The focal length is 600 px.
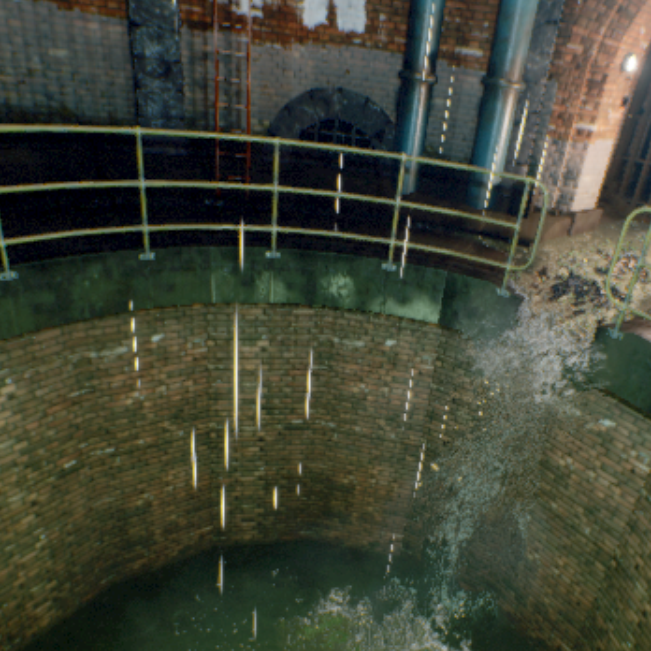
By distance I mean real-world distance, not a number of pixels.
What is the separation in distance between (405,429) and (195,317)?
333 cm

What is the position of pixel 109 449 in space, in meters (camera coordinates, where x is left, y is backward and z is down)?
(2.79, -7.98, 1.67)

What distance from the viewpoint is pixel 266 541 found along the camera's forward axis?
9722mm

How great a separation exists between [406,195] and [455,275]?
315cm

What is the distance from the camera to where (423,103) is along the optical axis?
968cm

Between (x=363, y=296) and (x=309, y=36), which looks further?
(x=309, y=36)

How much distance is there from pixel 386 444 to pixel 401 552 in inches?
84.7

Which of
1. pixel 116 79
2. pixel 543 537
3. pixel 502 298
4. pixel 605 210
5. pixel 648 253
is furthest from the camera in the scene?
pixel 605 210

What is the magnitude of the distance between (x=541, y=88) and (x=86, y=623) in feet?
34.0

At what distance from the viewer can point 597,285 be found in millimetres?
8185

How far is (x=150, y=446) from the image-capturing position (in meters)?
8.28

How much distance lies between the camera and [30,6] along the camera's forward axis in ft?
29.0

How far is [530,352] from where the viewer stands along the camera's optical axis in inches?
289

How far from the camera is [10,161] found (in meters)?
8.86

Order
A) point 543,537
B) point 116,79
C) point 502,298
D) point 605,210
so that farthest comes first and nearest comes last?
point 605,210 → point 116,79 → point 543,537 → point 502,298

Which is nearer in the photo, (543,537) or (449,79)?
(543,537)

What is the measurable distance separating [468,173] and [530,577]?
21.3 ft

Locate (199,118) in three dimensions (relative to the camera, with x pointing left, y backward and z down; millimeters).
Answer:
(1892, -10152, -3109)

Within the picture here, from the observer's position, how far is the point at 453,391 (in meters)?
8.14

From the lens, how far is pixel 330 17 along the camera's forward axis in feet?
32.4

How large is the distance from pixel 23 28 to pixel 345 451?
7.07 meters

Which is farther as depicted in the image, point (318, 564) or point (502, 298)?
point (318, 564)

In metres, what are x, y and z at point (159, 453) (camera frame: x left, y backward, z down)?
(2.26, -8.40, 1.83)
